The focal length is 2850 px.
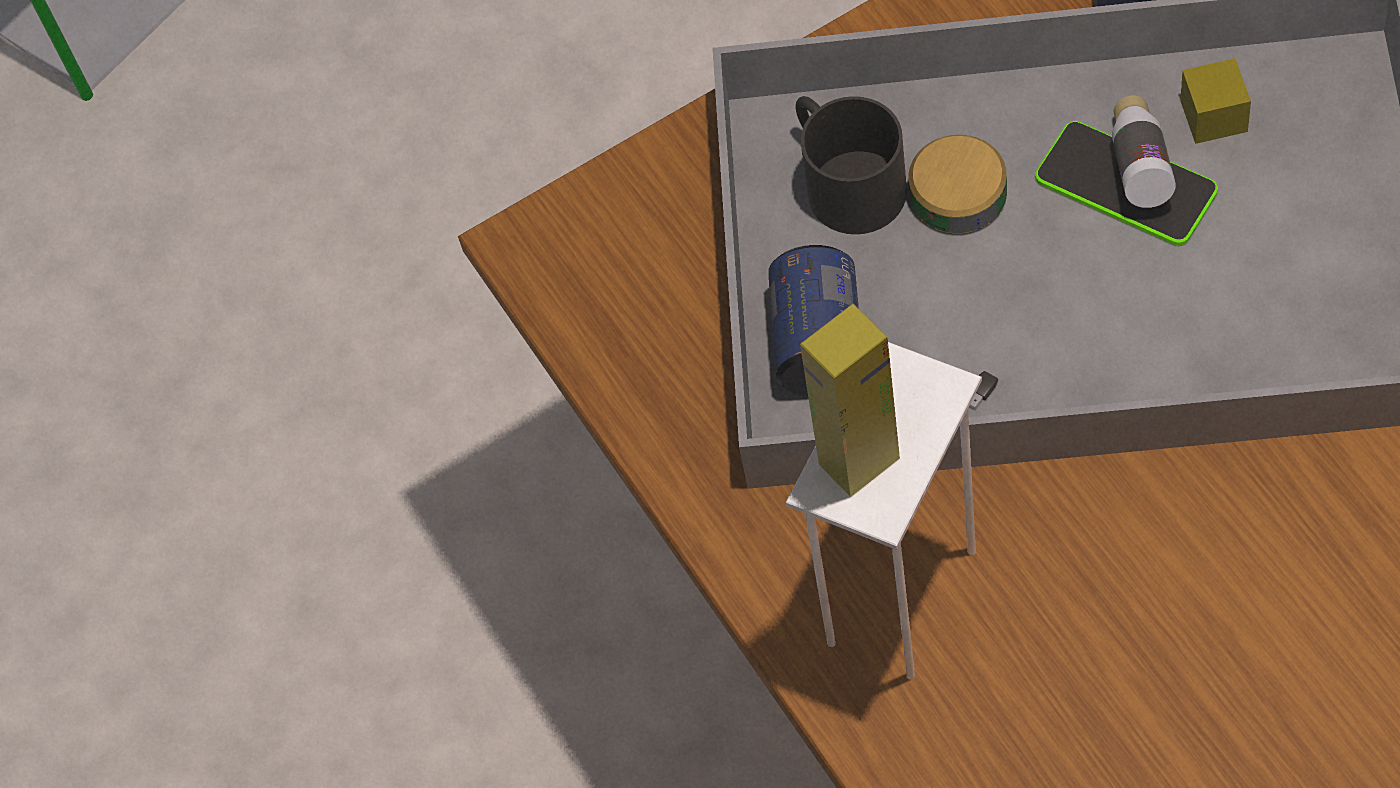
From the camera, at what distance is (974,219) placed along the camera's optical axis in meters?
2.458

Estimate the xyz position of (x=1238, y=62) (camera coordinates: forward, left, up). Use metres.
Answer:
(2.533, -0.479, 0.295)

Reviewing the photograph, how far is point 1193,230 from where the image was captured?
2.448m

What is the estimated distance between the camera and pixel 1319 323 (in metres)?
2.398

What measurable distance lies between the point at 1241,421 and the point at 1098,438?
0.382 feet

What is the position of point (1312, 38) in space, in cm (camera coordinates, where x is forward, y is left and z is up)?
(253.7, -54.5, 31.6)

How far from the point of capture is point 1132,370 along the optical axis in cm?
239.6

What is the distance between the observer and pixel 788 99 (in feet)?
8.419

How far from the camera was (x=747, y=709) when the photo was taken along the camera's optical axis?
2.986m

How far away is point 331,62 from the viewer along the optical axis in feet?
11.320

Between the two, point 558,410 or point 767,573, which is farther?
point 558,410

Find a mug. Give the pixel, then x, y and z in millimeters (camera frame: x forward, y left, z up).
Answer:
(852,163), at (2521, -135, 204)

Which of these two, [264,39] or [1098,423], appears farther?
[264,39]

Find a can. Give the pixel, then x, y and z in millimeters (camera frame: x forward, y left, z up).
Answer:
(806, 303), at (2376, -89, 75)

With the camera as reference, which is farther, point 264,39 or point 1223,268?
point 264,39

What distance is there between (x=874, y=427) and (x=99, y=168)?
166.7 cm

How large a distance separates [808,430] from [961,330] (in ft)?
0.524

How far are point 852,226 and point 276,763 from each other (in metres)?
0.955

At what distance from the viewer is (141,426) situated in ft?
10.604
